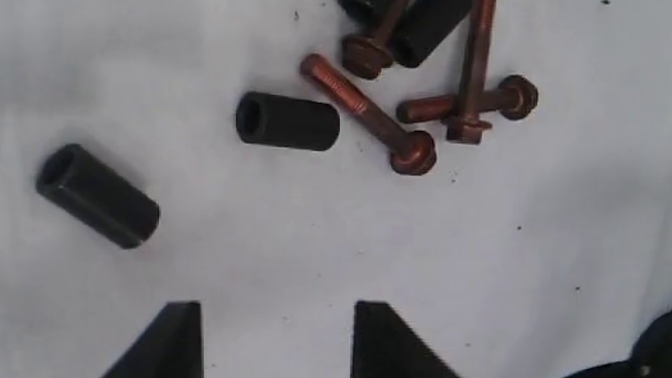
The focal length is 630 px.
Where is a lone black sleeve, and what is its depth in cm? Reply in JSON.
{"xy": [99, 196], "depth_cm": 17.9}
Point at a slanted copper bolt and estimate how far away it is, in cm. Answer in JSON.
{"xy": [367, 113], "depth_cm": 23.6}
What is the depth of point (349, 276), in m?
0.268
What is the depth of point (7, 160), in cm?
17.6
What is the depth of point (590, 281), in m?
0.394
